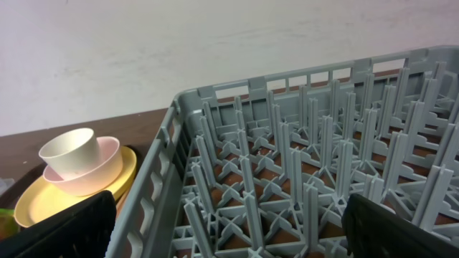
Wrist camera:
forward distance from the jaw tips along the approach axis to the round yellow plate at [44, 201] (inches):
8.4
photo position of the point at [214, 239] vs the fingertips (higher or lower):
lower
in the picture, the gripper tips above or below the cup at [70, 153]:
below
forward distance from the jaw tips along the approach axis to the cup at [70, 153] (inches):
7.9
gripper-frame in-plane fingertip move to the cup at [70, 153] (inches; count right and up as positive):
(-8.5, -3.6)
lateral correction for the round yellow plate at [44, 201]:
left
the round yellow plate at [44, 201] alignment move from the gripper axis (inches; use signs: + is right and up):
(-11.6, -7.4)
